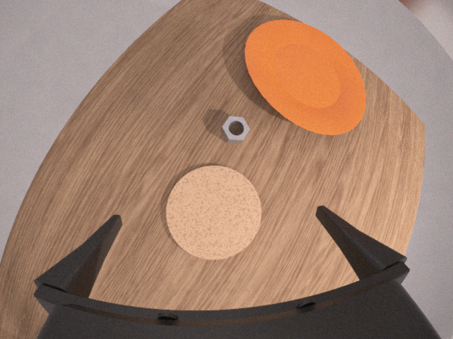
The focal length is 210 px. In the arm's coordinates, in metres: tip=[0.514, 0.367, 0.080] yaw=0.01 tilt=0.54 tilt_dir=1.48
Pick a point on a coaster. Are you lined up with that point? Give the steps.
Coaster: at (213, 212)
Where the gripper would land: (207, 212)
Error right in the image ≈ 0.005 m
Error up in the image ≈ 0.000 m
Image right, in the arm's axes = (cos(yaw), sin(yaw)) = (cos(0.01), sin(0.01)) = (1.000, 0.010)
Image up, in the arm's axes = (-sin(yaw), cos(yaw)) = (-0.010, 1.000)
Move = error right * image right + error up * image up = 0.005 * (1.000, 0.010) + 0.000 * (-0.010, 1.000) = (0.005, 0.000) m
Target = tip + move = (0.514, 0.367) + (0.005, 0.000) = (0.519, 0.367) m
Length of the move = sqrt(0.005^2 + 0.000^2) = 0.005 m
Lined up (within 0.02 m)? 0.005 < 0.02, so yes
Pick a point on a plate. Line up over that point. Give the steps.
Plate: at (306, 76)
Where the gripper would land: (207, 212)
Error right in the image ≈ 0.139 m
Error up in the image ≈ 0.167 m
Image right, in the arm's axes = (cos(yaw), sin(yaw)) = (cos(0.01), sin(0.01)) = (1.000, 0.010)
Image up, in the arm's axes = (-sin(yaw), cos(yaw)) = (-0.010, 1.000)
Move = error right * image right + error up * image up = 0.139 * (1.000, 0.010) + 0.167 * (-0.010, 1.000) = (0.137, 0.168) m
Target = tip + move = (0.514, 0.367) + (0.137, 0.168) = (0.651, 0.535) m
Length of the move = sqrt(0.137^2 + 0.168^2) = 0.217 m
Already lined up (within 0.02 m)? 0.217 >= 0.02, so no
